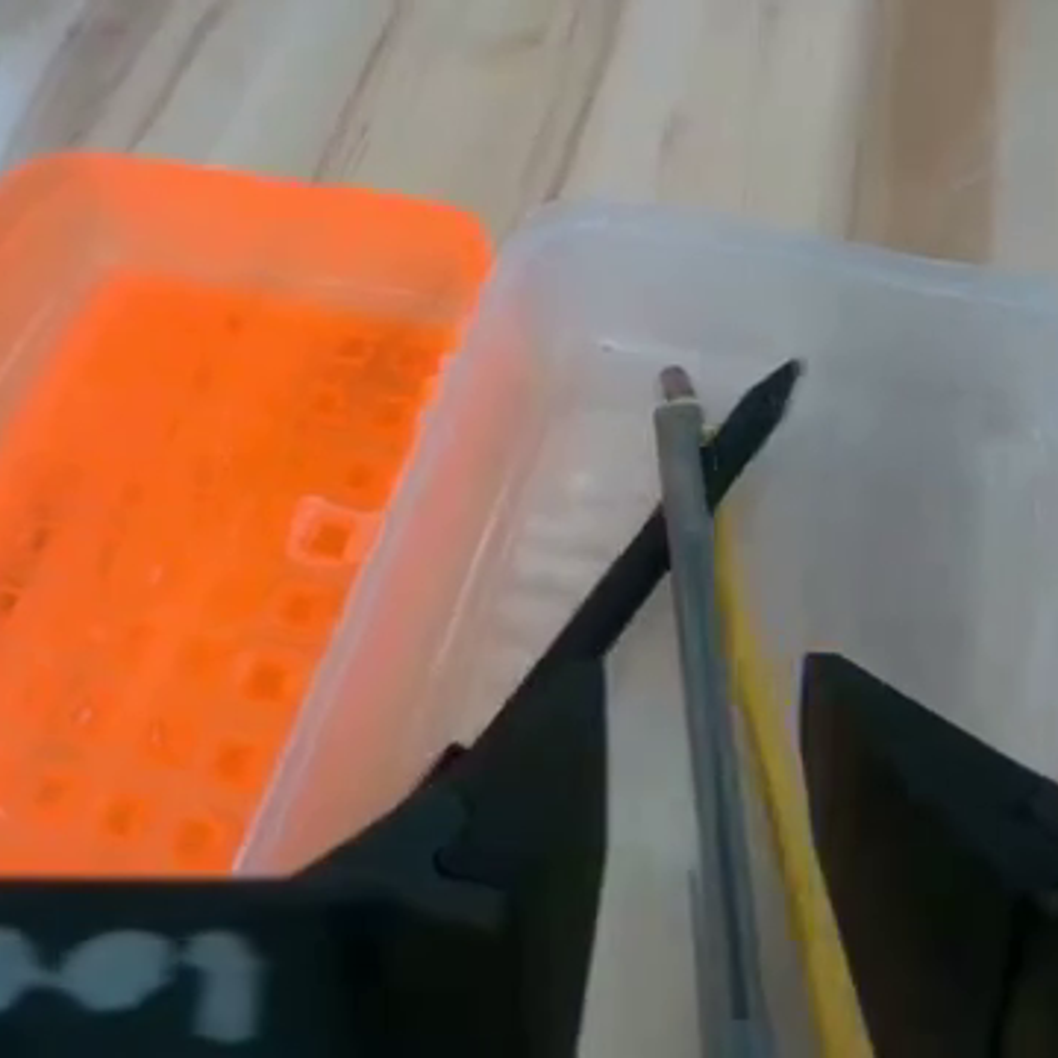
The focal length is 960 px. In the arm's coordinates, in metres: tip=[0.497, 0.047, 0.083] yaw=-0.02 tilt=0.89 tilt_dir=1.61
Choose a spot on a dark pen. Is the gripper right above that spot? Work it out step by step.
Dark pen: pixel (624, 589)
Spot straight below the gripper: (715, 853)
Offset right in the image ≈ -0.015 m
Offset up in the image ≈ 0.047 m
Image right, in the arm's axes = (cos(yaw), sin(yaw)) = (cos(-0.02), sin(-0.02)) = (1.000, -0.020)
Image up, in the arm's axes = (-sin(yaw), cos(yaw)) = (0.020, 1.000)
Move = offset right × image right + offset up × image up = -0.015 × (1.000, -0.020) + 0.047 × (0.020, 1.000) = (-0.014, 0.047) m
Target = tip + move = (0.497, 0.047) + (-0.014, 0.047) = (0.483, 0.094) m
Length of the move = √((-0.014)² + 0.047²) = 0.049 m
Lined up (within 0.02 m)? 0.049 ≥ 0.02, so no
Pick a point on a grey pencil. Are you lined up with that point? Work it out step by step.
Grey pencil: pixel (695, 677)
Spot straight below the gripper: (715, 853)
Offset right in the image ≈ -0.003 m
Offset up in the image ≈ 0.034 m
Image right, in the arm's axes = (cos(yaw), sin(yaw)) = (cos(-0.02), sin(-0.02)) = (1.000, -0.020)
Image up, in the arm's axes = (-sin(yaw), cos(yaw)) = (0.020, 1.000)
Move = offset right × image right + offset up × image up = -0.003 × (1.000, -0.020) + 0.034 × (0.020, 1.000) = (-0.002, 0.034) m
Target = tip + move = (0.497, 0.047) + (-0.002, 0.034) = (0.495, 0.081) m
Length of the move = √((-0.002)² + 0.034²) = 0.034 m
Lined up (within 0.02 m)? 0.034 ≥ 0.02, so no
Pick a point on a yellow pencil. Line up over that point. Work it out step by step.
Yellow pencil: pixel (774, 771)
Spot straight below the gripper: (715, 853)
Offset right in the image ≈ 0.012 m
Offset up in the image ≈ 0.015 m
Image right, in the arm's axes = (cos(yaw), sin(yaw)) = (cos(-0.02), sin(-0.02)) = (1.000, -0.020)
Image up, in the arm's axes = (-sin(yaw), cos(yaw)) = (0.020, 1.000)
Move = offset right × image right + offset up × image up = 0.012 × (1.000, -0.020) + 0.015 × (0.020, 1.000) = (0.012, 0.015) m
Target = tip + move = (0.497, 0.047) + (0.012, 0.015) = (0.509, 0.062) m
Length of the move = √(0.012² + 0.015²) = 0.019 m
Lined up before moving (within 0.02 m)? 0.019 < 0.02, so yes
